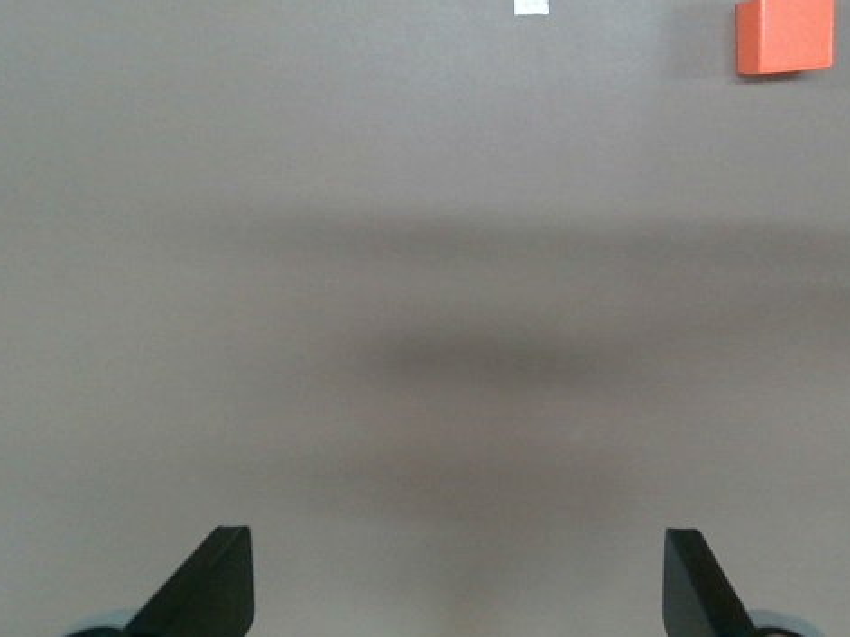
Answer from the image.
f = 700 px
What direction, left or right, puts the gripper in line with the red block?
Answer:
right
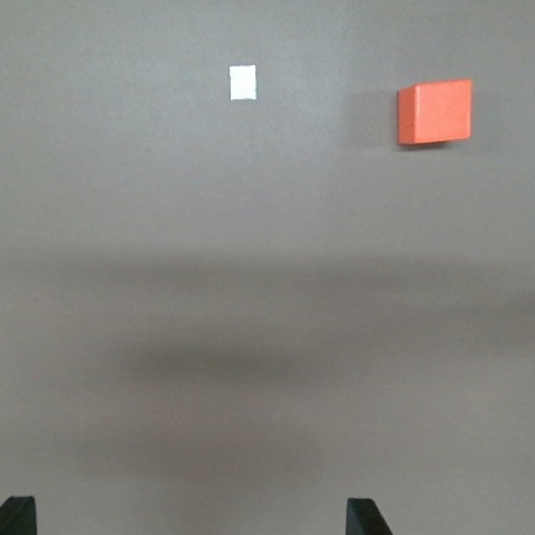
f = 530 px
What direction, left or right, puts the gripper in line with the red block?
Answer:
right
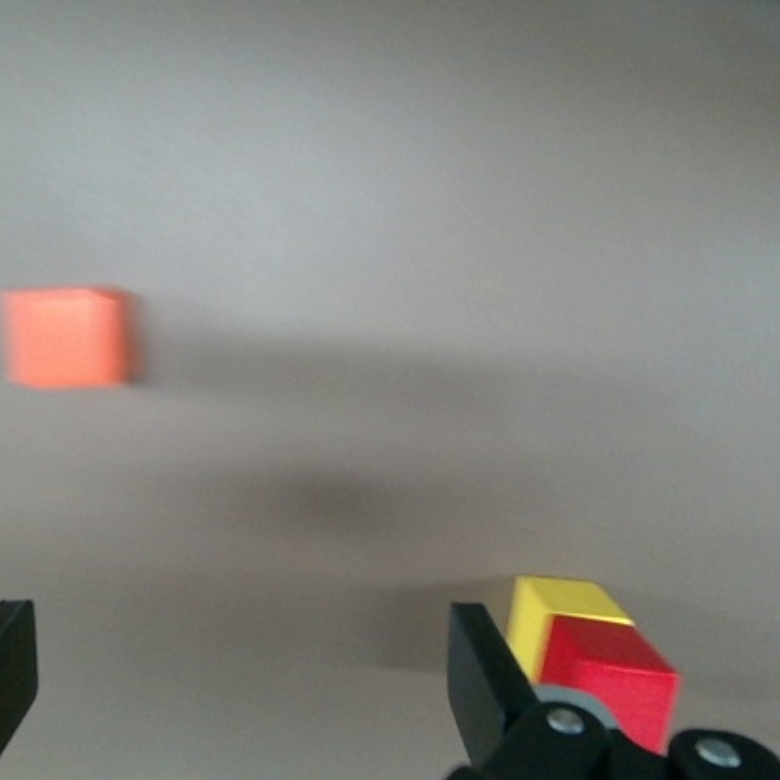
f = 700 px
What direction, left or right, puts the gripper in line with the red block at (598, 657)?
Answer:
right
